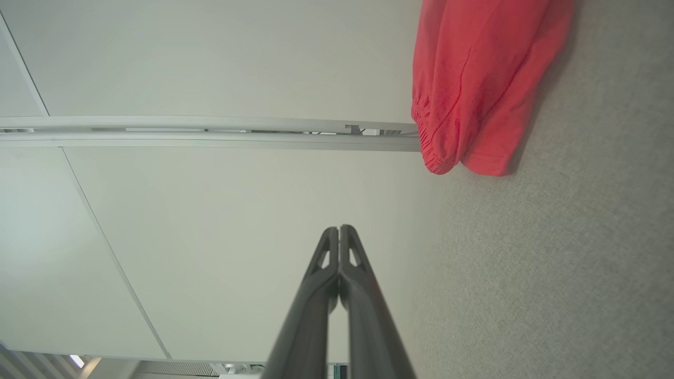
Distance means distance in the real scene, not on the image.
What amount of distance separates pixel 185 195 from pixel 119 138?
17.2cm

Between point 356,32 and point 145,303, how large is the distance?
947 millimetres

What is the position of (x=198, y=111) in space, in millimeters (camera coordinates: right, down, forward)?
(-289, -210, 540)

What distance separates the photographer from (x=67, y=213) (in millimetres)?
642

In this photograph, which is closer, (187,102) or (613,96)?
(613,96)

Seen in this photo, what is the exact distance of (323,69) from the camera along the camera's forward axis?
20.17 inches

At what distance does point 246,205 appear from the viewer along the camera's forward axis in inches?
25.44

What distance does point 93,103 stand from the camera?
519 mm

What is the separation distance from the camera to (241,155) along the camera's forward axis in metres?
0.59

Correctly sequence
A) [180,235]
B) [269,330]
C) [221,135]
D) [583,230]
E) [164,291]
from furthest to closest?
[269,330] → [164,291] → [180,235] → [221,135] → [583,230]

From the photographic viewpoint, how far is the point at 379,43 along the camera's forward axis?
49.4 centimetres

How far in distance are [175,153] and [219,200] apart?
14.2cm

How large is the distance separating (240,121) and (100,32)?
0.29m

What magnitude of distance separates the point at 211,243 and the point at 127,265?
26.7 centimetres

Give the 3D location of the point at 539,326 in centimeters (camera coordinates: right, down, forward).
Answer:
(21.0, 11.9, 26.1)

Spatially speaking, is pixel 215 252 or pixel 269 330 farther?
pixel 269 330

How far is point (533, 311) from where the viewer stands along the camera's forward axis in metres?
0.27

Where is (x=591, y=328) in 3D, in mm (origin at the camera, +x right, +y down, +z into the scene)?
(207, 95, 200)

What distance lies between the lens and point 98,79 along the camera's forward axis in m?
0.50

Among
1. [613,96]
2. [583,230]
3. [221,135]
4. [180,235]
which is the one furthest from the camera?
[180,235]

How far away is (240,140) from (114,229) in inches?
17.01

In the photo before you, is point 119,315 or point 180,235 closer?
point 180,235

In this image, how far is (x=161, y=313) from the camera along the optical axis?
81.8 cm
